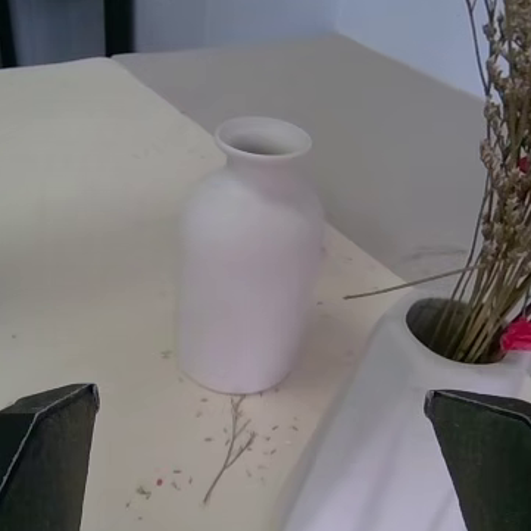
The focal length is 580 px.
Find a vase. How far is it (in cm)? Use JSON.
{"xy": [255, 218], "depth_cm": 27.1}
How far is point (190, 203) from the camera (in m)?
0.29
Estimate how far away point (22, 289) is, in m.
0.40
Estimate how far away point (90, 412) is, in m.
0.10
